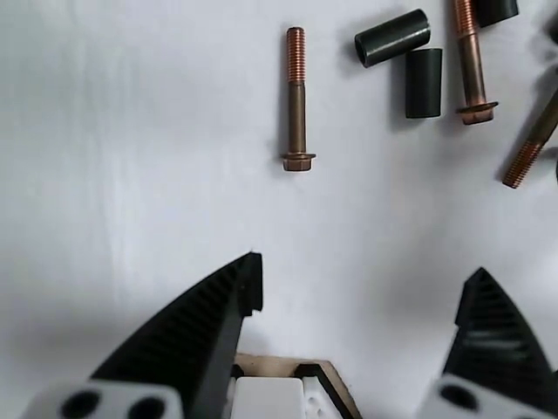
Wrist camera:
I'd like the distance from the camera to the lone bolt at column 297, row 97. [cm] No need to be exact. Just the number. 21
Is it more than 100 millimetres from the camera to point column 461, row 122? yep
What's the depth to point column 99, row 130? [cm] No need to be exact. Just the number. 22
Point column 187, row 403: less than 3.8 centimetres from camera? nope
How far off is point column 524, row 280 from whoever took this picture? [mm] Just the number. 244
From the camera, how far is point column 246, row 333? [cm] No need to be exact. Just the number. 25
